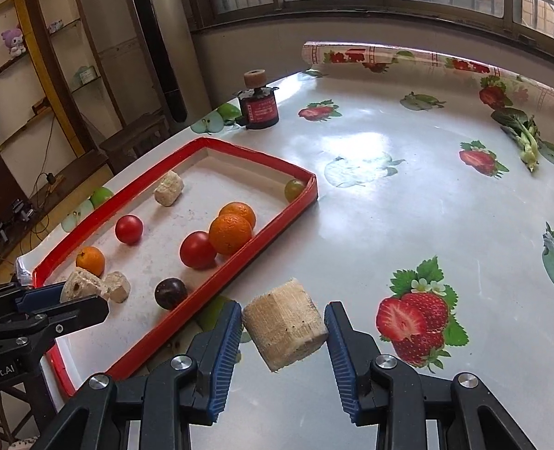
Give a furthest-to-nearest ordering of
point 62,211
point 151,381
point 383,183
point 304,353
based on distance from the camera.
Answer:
1. point 62,211
2. point 383,183
3. point 304,353
4. point 151,381

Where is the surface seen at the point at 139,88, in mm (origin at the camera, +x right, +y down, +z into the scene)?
(-1061, -1060, 1818)

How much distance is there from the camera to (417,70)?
18.38 inches

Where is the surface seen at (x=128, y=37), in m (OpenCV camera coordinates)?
(-1.119, -1.429, 1.572)

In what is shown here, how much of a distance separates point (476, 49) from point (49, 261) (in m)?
1.480

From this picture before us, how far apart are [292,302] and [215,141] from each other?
300mm

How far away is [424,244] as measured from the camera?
8.99 inches

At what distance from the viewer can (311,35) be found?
129.0 centimetres

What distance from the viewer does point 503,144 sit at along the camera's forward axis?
320 millimetres

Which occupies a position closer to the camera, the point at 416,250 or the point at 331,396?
the point at 331,396

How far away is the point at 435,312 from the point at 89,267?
0.322 metres

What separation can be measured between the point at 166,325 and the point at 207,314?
39mm

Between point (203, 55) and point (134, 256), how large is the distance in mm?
2106

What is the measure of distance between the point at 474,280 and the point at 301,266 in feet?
0.497

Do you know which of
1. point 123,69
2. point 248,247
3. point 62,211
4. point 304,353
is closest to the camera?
point 304,353

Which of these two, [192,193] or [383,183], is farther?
[192,193]

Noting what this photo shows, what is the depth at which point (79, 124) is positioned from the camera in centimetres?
154.5

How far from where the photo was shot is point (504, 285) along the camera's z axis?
0.181 meters

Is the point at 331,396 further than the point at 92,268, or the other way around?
the point at 92,268

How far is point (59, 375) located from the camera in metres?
0.152

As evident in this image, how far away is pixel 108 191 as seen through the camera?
1.173ft

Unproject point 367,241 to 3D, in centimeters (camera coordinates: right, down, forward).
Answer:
(8.1, 1.5, 24.2)

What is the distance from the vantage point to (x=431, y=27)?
87.8cm
